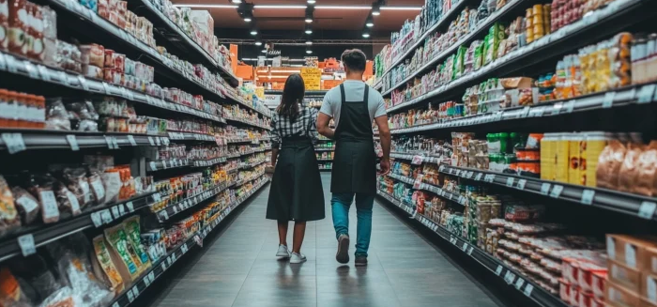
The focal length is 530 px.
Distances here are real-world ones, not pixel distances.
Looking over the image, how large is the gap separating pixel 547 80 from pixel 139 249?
250 cm

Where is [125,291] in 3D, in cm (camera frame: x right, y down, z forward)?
(-100, 68, 262)

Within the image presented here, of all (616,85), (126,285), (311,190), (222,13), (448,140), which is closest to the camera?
(616,85)

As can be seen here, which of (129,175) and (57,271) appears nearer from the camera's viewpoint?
(57,271)

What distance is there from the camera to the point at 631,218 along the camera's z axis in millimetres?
2818

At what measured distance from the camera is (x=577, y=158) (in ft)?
7.86

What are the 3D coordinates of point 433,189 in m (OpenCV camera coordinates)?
(1.01, 0.34, 5.16)

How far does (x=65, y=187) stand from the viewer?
2.29 meters

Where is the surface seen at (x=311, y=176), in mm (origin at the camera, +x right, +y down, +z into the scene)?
(-145, 187, 4445)

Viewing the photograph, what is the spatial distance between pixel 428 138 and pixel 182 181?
2953mm

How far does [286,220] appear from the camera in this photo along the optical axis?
4467 mm

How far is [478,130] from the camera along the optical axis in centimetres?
494

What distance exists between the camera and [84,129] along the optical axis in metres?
2.53

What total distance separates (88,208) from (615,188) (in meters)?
2.25

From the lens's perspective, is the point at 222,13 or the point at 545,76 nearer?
the point at 545,76

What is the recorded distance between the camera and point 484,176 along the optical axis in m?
3.50

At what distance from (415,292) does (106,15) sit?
247 centimetres

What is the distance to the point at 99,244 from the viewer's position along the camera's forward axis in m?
2.69

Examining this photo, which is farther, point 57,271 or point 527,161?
point 527,161

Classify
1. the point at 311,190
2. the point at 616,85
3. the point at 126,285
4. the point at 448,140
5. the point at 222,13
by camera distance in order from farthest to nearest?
1. the point at 222,13
2. the point at 448,140
3. the point at 311,190
4. the point at 126,285
5. the point at 616,85

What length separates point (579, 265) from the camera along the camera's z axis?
7.44 ft

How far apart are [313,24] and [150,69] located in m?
17.3

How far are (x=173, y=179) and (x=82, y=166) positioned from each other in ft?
5.66
